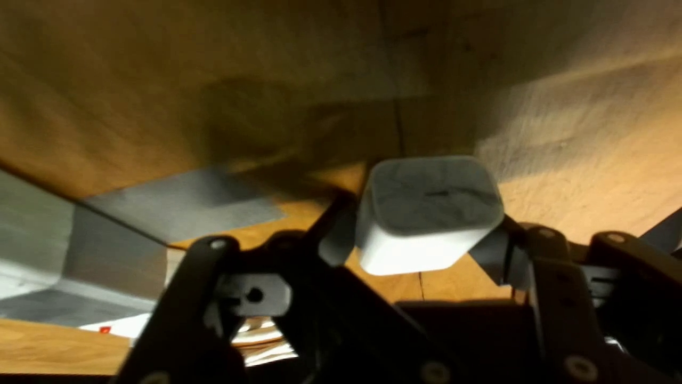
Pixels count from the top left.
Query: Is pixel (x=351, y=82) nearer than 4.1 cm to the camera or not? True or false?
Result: false
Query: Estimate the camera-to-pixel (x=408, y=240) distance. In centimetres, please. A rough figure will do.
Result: 12
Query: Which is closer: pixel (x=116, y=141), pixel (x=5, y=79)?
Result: pixel (x=5, y=79)
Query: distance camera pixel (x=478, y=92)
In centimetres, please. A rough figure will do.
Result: 10
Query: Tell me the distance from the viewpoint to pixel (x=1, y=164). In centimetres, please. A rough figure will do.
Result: 11
